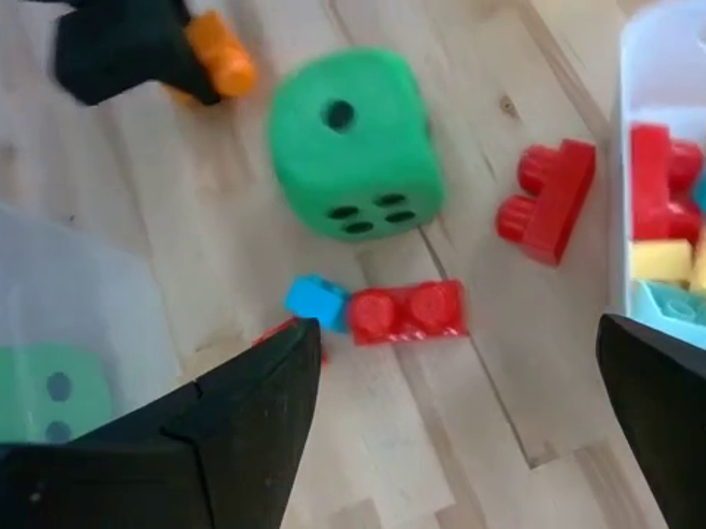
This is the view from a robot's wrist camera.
1. Does the red stepped block at 549,199 lie left or right of the jaws?
right
2. Align with the red two-stud brick at 406,310: left or right?
left
3. Check the distance from my fingertips to the small blue block at 314,300.
0.173 meters
4. depth from camera for the red stepped block at 549,199
0.252 meters
5. 0.2 meters forward along the gripper axis — would that still leave it short of the red two-stud brick at 406,310?
no
